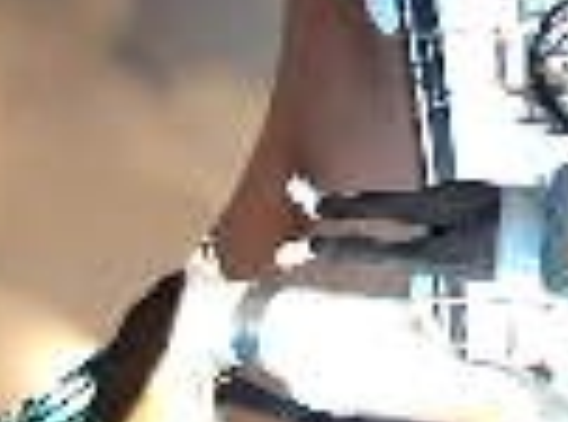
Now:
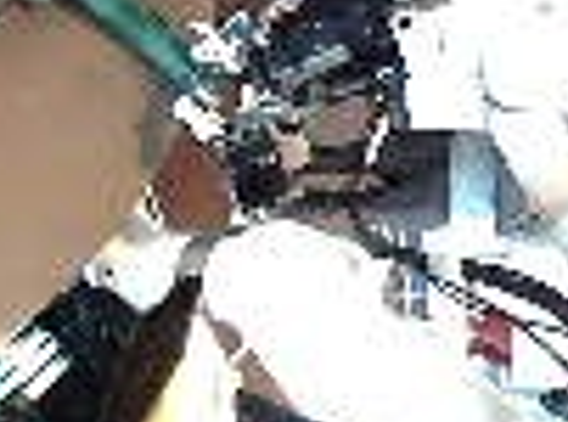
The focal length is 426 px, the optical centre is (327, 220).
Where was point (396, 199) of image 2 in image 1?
[440, 250]
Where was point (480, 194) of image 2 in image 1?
[527, 250]
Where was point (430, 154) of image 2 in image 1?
[478, 206]
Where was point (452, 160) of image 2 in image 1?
[501, 214]
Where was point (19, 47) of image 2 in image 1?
[87, 88]
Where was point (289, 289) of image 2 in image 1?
[354, 352]
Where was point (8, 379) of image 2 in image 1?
[50, 416]
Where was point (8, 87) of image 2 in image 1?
[75, 127]
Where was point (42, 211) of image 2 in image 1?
[102, 254]
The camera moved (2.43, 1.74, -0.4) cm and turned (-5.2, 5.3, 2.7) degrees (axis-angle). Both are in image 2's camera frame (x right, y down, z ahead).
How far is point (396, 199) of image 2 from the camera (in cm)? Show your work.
In image 1: (440, 250)
Lens distortion: small
Without the rotation = (440, 250) rotated by (5.2, -5.3, -2.7) degrees = (399, 207)
Shift in y = 207 - 199 = 8 px, too small to triangulate
Estimated depth ~ 155.1 cm
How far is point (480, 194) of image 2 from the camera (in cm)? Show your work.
In image 1: (527, 250)
Lens distortion: too large to triangulate
Estimated depth ~ 140.0 cm
